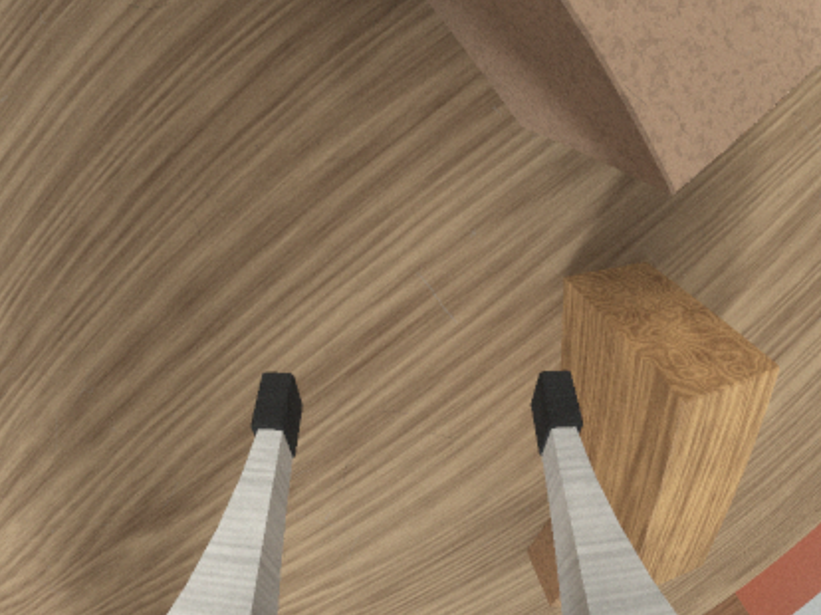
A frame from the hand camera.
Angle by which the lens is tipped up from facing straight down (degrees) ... 29
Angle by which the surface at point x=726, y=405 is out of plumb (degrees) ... 90
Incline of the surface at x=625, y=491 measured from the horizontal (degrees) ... 90
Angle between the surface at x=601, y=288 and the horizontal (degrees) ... 90
